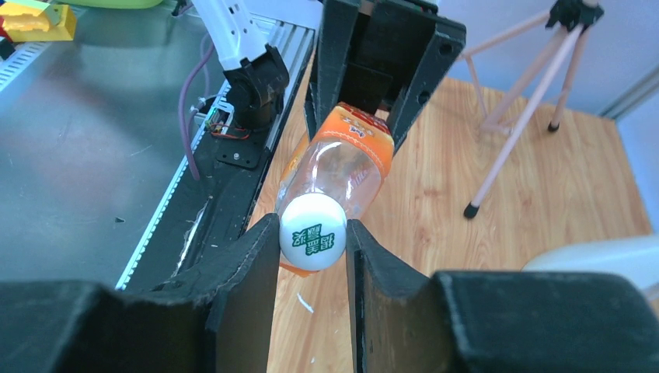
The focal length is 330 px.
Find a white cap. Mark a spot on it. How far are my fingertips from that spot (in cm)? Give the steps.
Where the fingertips would meet: pixel (312, 225), depth ~ 14.9 cm
White cap: pixel (312, 227), depth ~ 14.1 cm
Ahead = object depth - fingertip depth = 14.1 - 14.9 = -0.8 cm
Right of the fingertips ~ 0.0 cm
Down from the fingertips ~ 0.0 cm
Straight-line distance = sqrt(ahead**2 + right**2 + down**2) = sqrt((-0.8)**2 + 0.0**2 + 0.0**2) = 0.8 cm
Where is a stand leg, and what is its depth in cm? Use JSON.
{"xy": [570, 40], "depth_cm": 43.1}
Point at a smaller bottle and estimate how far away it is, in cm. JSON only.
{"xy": [339, 166], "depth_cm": 17.3}
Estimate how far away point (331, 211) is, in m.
0.142
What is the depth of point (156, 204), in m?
0.496
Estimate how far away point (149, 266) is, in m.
0.449
